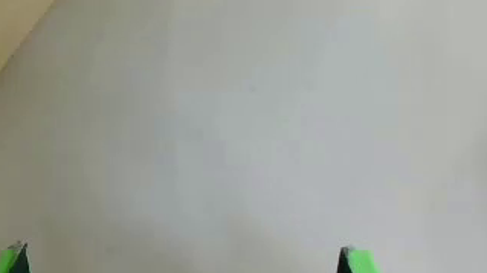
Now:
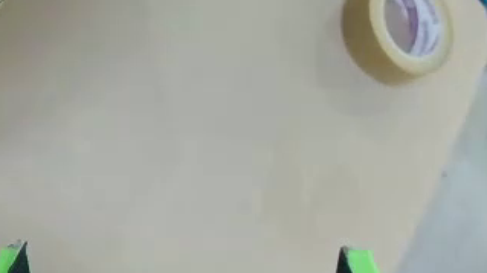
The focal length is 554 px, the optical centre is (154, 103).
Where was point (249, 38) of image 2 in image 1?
[379, 256]
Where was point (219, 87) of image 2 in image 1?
out of view
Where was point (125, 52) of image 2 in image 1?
out of view
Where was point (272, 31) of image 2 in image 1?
[419, 235]
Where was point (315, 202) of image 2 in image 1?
out of view
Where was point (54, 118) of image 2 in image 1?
out of view
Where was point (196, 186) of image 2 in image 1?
out of view
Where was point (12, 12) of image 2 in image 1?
out of view
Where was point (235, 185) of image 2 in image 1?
out of view
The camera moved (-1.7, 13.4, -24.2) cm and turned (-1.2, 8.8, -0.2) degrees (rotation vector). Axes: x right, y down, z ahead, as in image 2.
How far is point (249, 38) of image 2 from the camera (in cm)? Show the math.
In image 1: (379, 256)
Lens distortion: too large to triangulate
Estimated depth ≈ 51.7 cm
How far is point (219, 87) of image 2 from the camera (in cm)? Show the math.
In image 1: out of view, so can't triangulate
Estimated depth ≈ 50.3 cm
